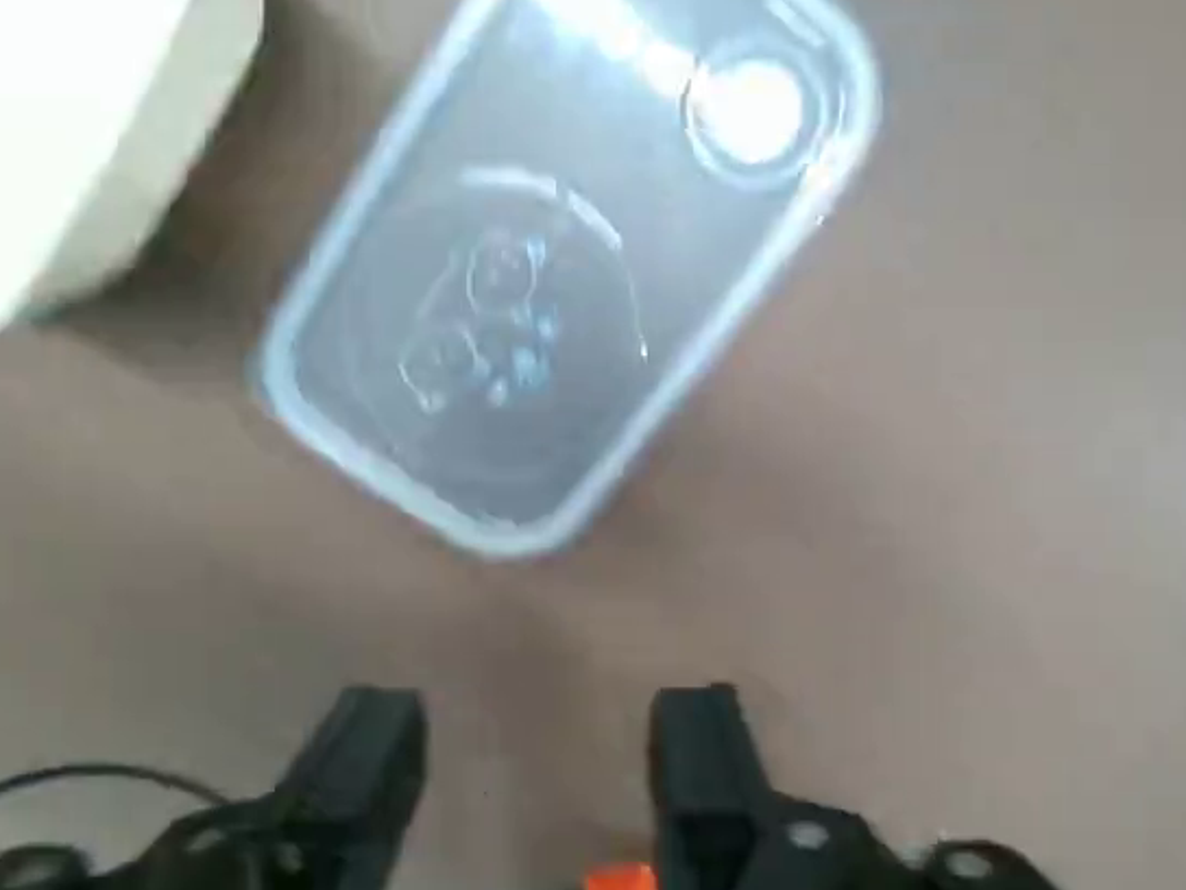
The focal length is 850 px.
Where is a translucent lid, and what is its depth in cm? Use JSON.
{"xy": [639, 114], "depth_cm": 23.8}
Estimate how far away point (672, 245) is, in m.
0.249
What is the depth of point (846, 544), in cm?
27.9
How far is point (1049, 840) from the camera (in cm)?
31.6
